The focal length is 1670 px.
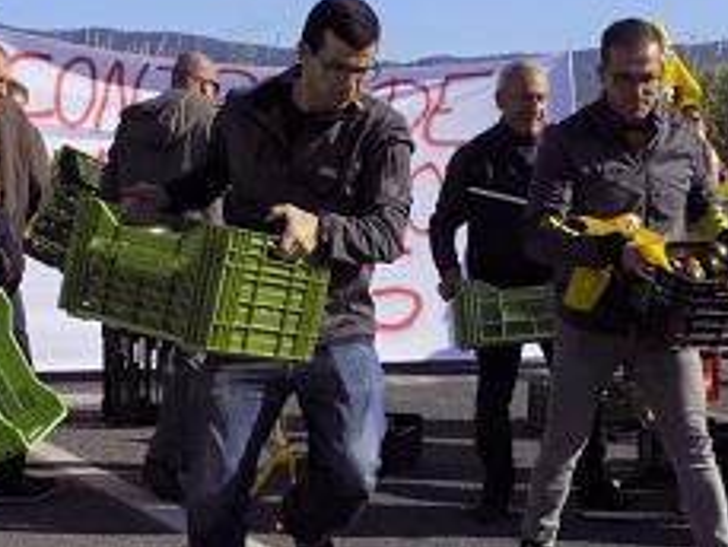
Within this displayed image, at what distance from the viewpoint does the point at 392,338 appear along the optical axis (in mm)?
13875

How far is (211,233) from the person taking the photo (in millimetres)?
5468

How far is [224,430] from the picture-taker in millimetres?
5707

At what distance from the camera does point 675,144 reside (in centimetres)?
648

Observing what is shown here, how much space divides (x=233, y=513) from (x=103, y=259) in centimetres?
99

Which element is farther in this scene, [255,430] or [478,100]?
[478,100]

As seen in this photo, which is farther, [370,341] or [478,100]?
[478,100]

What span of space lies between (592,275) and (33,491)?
369 cm

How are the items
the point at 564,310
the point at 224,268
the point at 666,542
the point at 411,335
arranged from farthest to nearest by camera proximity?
the point at 411,335 → the point at 666,542 → the point at 564,310 → the point at 224,268

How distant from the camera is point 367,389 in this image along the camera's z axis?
5838mm

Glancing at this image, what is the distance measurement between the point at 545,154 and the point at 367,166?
102cm

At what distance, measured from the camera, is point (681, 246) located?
633 centimetres

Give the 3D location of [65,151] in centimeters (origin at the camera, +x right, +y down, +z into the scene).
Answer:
(-183, -74, 1033)

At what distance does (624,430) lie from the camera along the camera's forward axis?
9551mm

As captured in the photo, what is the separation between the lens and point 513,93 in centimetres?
813

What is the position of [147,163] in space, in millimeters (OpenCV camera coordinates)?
(-1147, -579, 8956)

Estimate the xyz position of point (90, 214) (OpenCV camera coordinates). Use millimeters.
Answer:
(-945, -202, 5827)

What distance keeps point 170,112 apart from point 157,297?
3441 mm

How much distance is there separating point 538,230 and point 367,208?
82 centimetres

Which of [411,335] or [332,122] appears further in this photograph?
[411,335]

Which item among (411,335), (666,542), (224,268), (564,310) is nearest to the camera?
(224,268)

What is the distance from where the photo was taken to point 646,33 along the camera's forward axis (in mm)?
6191

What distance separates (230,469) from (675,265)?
1.74 m
